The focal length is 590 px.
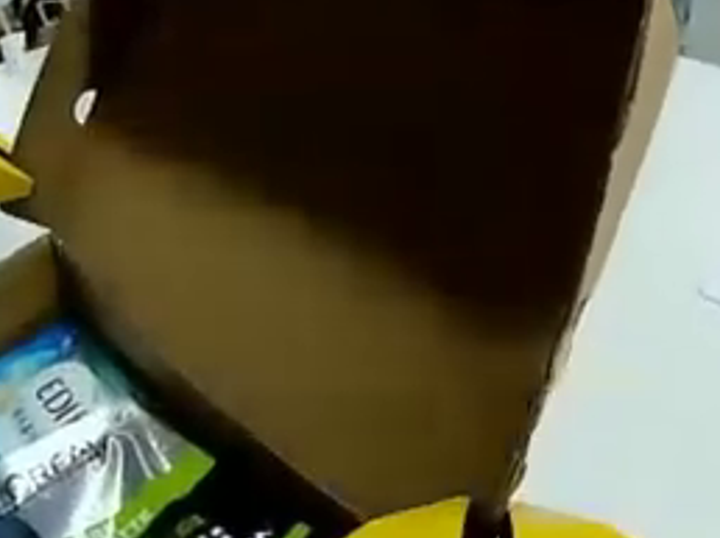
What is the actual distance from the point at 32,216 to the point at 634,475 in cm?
34.4

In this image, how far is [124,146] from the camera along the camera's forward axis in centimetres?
27.8

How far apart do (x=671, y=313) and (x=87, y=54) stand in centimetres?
38.7

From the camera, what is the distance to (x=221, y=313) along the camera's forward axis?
219 millimetres

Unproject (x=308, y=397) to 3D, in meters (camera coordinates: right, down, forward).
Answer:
(-0.017, 0.041, 0.186)

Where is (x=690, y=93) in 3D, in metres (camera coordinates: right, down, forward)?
(0.432, -0.237, 0.668)

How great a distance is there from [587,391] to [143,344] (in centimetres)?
22.7

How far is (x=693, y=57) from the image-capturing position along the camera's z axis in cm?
251.3

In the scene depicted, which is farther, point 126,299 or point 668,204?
point 668,204

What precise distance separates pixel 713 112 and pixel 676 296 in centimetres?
40.0

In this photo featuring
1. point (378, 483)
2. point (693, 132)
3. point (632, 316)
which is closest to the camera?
point (378, 483)

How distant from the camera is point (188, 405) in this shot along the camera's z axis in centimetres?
22.4

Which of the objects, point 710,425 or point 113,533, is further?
point 710,425

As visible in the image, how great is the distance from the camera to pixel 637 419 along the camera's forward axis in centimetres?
27.8

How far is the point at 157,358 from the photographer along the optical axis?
0.751 ft

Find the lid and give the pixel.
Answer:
(372, 171)

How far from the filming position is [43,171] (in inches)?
11.57

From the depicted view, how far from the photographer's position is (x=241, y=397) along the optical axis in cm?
19.9
